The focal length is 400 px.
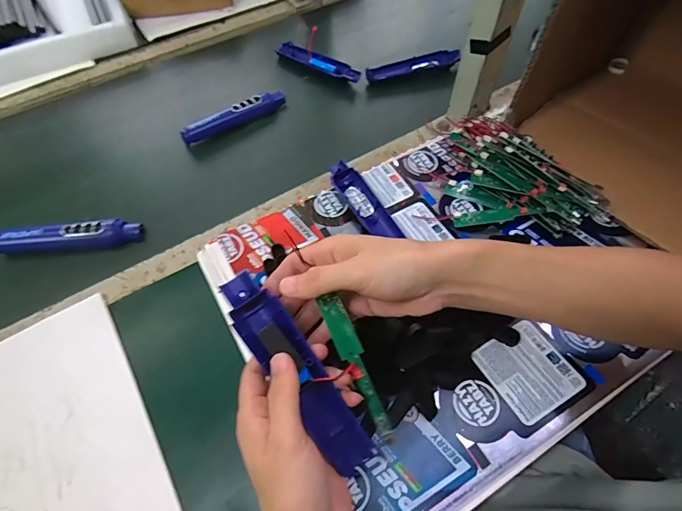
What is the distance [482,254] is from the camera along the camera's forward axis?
0.296 meters

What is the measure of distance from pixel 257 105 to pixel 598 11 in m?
0.605

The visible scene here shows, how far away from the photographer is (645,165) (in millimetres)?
640

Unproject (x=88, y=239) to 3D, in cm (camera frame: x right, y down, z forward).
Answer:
(-31.2, -1.9, 49.3)

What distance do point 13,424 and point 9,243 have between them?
0.732ft

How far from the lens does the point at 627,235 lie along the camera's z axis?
0.480 meters

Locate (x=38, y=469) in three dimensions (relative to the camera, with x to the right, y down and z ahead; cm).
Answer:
(-28.5, 20.1, 37.5)

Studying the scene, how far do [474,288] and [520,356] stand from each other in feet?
0.509

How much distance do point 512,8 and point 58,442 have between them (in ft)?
2.217

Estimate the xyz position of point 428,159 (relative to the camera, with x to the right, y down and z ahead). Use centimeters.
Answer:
(12.1, -13.4, 55.6)

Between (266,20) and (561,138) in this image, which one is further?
(266,20)

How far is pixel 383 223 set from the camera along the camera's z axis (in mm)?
495

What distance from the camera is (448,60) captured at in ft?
2.262

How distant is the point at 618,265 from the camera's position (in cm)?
29.7

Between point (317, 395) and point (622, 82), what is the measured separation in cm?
71.0

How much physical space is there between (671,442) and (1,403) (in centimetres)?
95.9

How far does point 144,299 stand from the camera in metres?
0.466

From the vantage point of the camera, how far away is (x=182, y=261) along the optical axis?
49.1cm

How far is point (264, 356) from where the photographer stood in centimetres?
29.4

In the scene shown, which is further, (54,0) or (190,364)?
(54,0)

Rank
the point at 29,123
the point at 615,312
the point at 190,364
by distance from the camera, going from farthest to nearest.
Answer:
the point at 29,123 > the point at 190,364 > the point at 615,312

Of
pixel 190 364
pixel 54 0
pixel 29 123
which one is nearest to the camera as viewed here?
pixel 190 364

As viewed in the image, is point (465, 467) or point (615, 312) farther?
point (465, 467)
